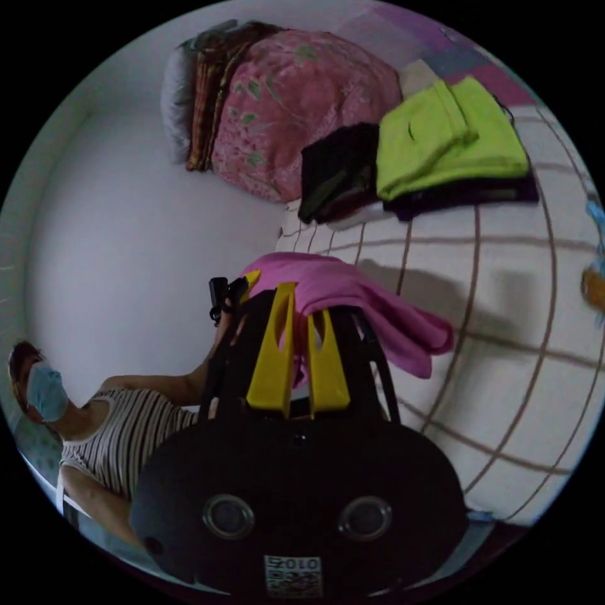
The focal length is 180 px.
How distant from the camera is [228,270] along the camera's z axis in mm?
1350

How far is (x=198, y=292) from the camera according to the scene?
48.87 inches

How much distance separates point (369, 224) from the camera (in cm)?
68.3

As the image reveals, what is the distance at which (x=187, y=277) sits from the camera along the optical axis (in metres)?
1.193

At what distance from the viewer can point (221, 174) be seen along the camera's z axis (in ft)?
3.856

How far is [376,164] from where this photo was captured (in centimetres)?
43.2

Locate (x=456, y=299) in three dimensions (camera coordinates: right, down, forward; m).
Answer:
(0.388, -0.010, 0.353)

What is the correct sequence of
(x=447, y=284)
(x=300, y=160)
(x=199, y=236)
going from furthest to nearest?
(x=199, y=236)
(x=300, y=160)
(x=447, y=284)

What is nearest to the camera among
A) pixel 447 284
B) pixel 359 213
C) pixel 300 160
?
pixel 447 284

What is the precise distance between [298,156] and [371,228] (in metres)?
0.656

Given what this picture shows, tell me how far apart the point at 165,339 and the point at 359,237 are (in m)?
1.470

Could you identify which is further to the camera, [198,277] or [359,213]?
[198,277]

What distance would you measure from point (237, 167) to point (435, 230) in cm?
131.6

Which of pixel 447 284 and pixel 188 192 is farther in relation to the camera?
pixel 188 192

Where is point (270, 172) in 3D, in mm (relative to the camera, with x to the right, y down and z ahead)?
(-219, -897, 1043)

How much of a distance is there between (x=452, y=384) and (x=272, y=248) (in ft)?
4.947

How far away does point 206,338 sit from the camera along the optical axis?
1.291 meters

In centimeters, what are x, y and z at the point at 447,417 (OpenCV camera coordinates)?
(36.4, 28.2, 29.8)

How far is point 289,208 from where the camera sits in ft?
4.924

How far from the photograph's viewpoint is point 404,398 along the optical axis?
425 mm

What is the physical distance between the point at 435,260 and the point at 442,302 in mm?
123

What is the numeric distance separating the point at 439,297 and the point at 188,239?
153.7 cm

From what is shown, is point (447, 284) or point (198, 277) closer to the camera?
point (447, 284)
